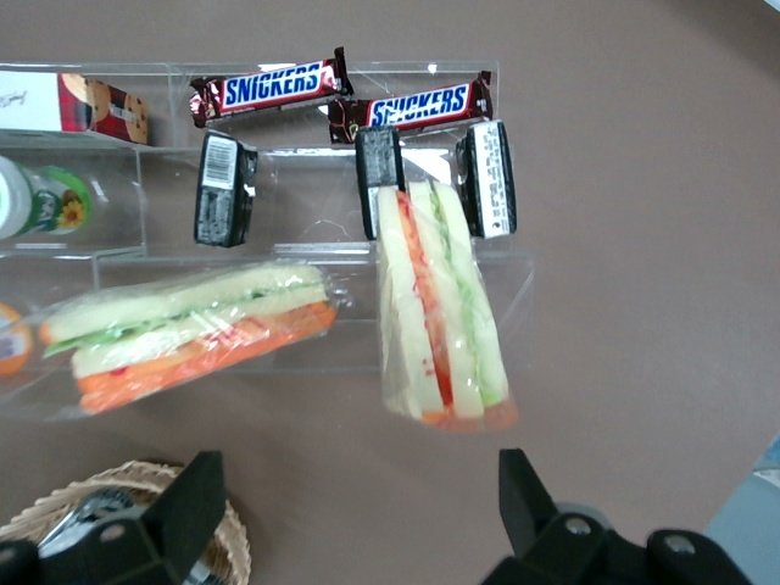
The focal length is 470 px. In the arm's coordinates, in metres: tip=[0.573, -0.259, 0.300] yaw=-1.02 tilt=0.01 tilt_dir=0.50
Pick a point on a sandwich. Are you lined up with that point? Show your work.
Sandwich: pixel (438, 311)
Where the gripper would land: (379, 363)
Gap right in the picture ~ 0.031 m
Gap up in the picture ~ 0.034 m
Picture right, in the arm's axes = (cos(yaw), sin(yaw)) = (cos(-1.02), sin(-1.02)) = (0.523, -0.852)
Picture up, in the arm's axes = (-sin(yaw), cos(yaw)) = (0.852, 0.523)
Move = gap right * picture right + gap up * picture up = 0.031 * (0.523, -0.852) + 0.034 * (0.852, 0.523) = (0.045, -0.009) m
Goal = tip + move = (0.573, -0.259) + (0.045, -0.009) = (0.618, -0.268) m
Length of the move = sqrt(0.045**2 + (-0.009)**2) = 0.046 m
Lined up (within 0.02 m)? 0.046 >= 0.02, so no
